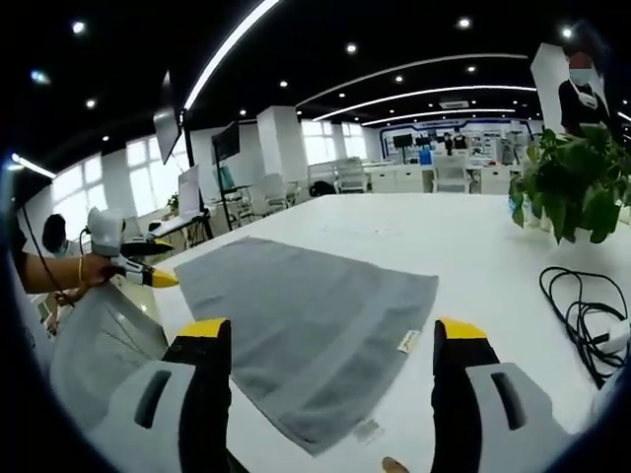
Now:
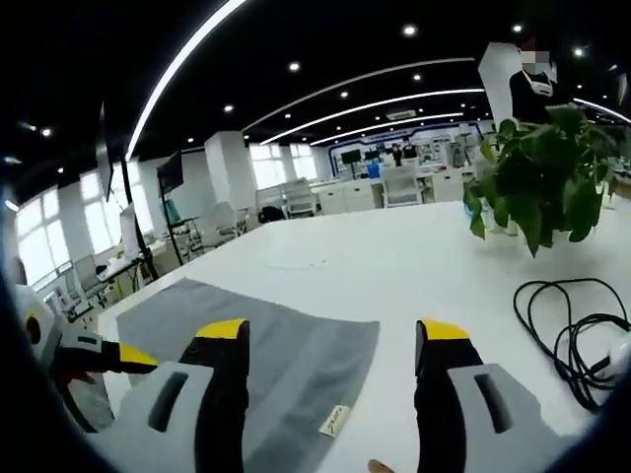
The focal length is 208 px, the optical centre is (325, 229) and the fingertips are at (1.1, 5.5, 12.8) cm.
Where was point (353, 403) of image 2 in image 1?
[421, 329]
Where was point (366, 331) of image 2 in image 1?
[427, 281]
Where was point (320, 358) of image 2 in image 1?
[392, 298]
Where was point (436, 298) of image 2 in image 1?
[479, 270]
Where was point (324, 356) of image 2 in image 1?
[395, 296]
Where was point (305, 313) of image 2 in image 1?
[375, 265]
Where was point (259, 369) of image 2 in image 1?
[339, 305]
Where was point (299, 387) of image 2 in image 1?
[376, 318]
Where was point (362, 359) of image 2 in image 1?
[425, 300]
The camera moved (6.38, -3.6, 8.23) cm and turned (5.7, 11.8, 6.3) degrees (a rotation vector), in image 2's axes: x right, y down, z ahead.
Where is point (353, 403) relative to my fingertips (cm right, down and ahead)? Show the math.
In image 1: (421, 329)
Lens distortion: too large to triangulate
Estimated depth ≈ 16.2 cm
Right of the camera ≈ 2.9 cm
Down from the camera ≈ 18.5 cm
From the fingertips = (right, down, depth) - fingertips = (2.9, 18.5, 16.2) - (1.1, 5.5, 12.8) = (1.8, 13.0, 3.4) cm
Would closing now pinch that exact spot? no
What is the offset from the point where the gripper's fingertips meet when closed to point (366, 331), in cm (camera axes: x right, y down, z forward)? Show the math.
In image 1: (427, 281)
Lens distortion: too large to triangulate
Estimated depth ≈ 27.4 cm
Right of the camera ≈ 5.9 cm
Down from the camera ≈ 14.8 cm
From the fingertips = (right, down, depth) - fingertips = (5.9, 14.8, 27.4) - (1.1, 5.5, 12.8) = (4.8, 9.3, 14.6) cm
Would closing now pinch that exact spot? no
